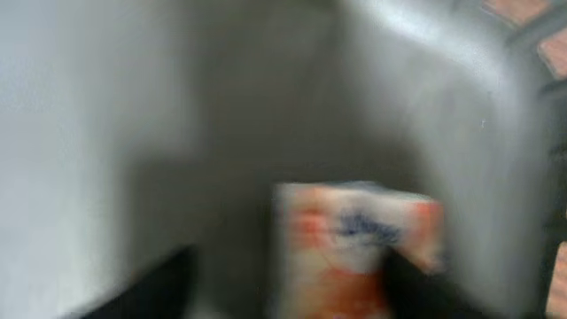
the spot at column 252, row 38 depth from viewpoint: 4.5 inches
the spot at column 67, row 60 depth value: 4.0 inches
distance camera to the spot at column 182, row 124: 4.2 inches
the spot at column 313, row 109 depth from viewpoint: 4.6 inches
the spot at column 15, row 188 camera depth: 3.7 inches
